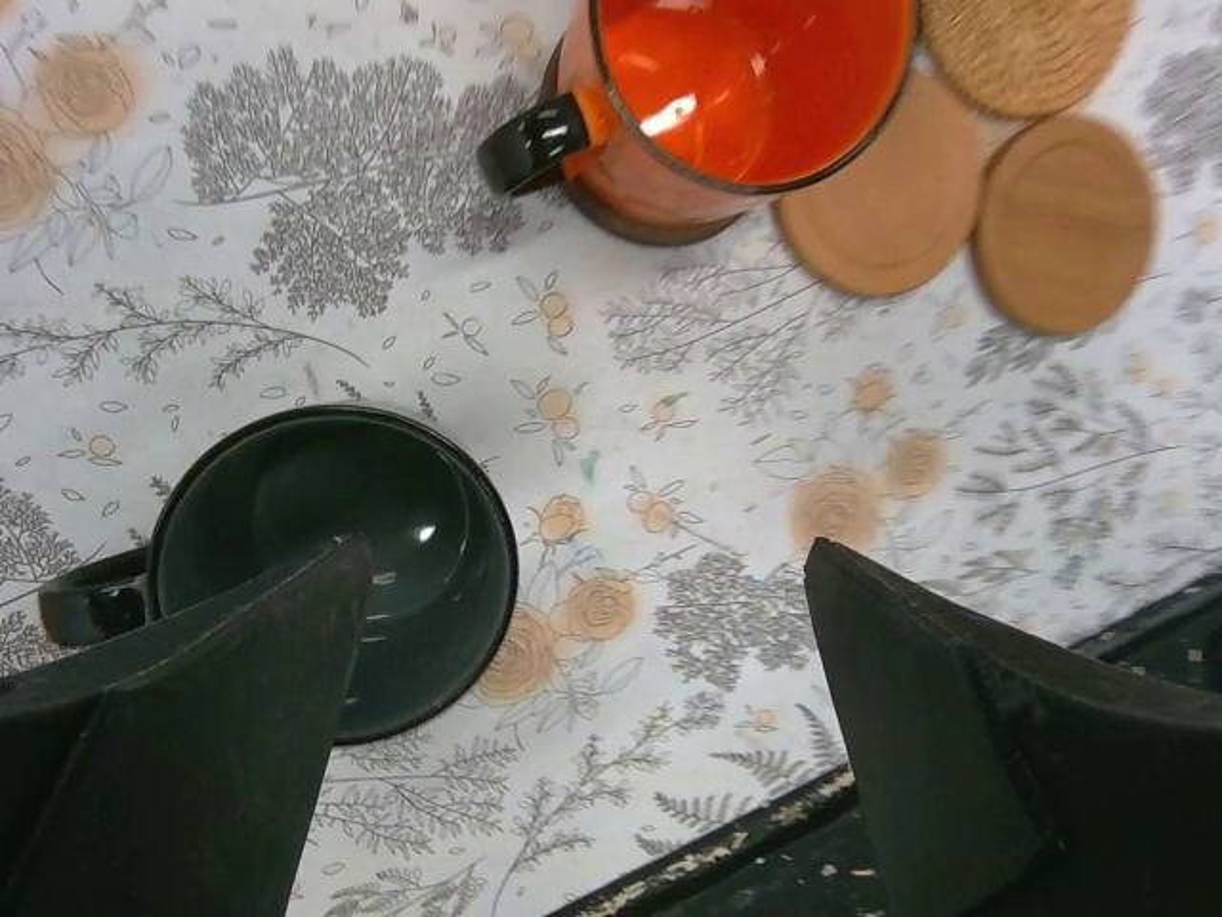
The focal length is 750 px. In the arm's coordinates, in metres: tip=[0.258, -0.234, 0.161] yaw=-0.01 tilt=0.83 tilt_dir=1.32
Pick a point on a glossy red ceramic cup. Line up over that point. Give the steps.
Glossy red ceramic cup: pixel (694, 109)
Where the gripper would land: (503, 483)
Error right in the picture ~ 0.067 m
Error up in the picture ~ 0.135 m
Picture right, in the arm's axes = (cos(yaw), sin(yaw)) = (cos(-0.01), sin(-0.01)) = (1.000, -0.010)
Picture up, in the arm's axes = (-sin(yaw), cos(yaw)) = (0.010, 1.000)
Move = error right * picture right + error up * picture up = 0.067 * (1.000, -0.010) + 0.135 * (0.010, 1.000) = (0.068, 0.134) m
Target = tip + move = (0.258, -0.234) + (0.068, 0.134) = (0.326, -0.100) m
Length of the move = sqrt(0.068**2 + 0.134**2) = 0.150 m
Lined up before the move (within 0.02 m)? 0.150 >= 0.02, so no
